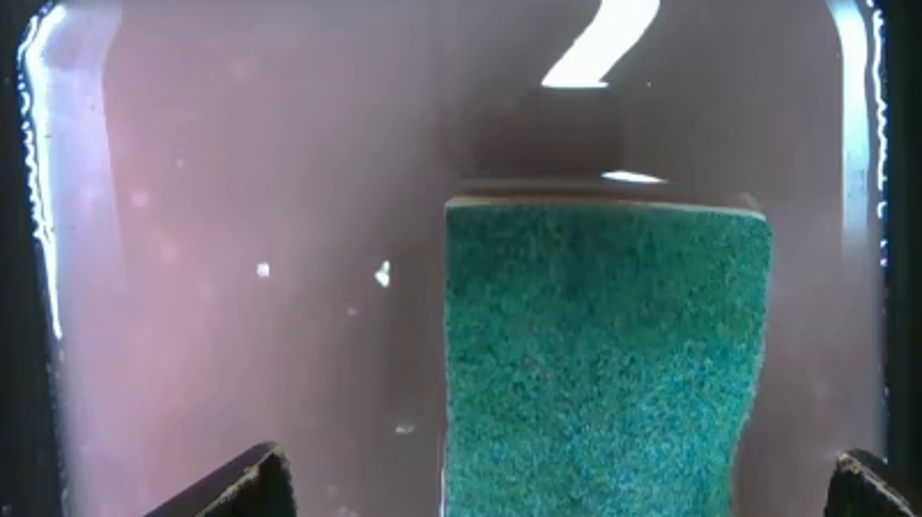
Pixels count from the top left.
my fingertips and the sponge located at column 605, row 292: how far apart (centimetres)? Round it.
4 cm.

